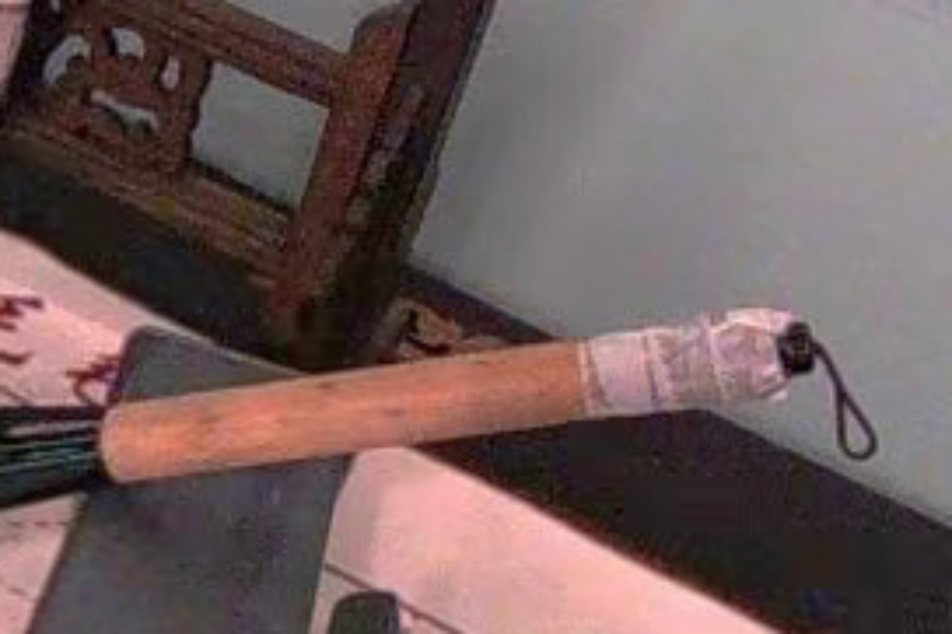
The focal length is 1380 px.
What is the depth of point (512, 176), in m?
0.446
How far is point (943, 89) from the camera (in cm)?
39.8
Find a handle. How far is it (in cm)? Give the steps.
Position in the image: (712, 362)
Opposite edges: (102, 454), (790, 348)
Span in pixels = sqrt((790 - 102)^2 + (454 - 348)^2) = 696 px
Actual span ≈ 11.3 cm
Depth = focal length * actual span / span in pixels = 1380 * 11.3 / 696 = 22.4 cm
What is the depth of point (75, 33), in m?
0.331
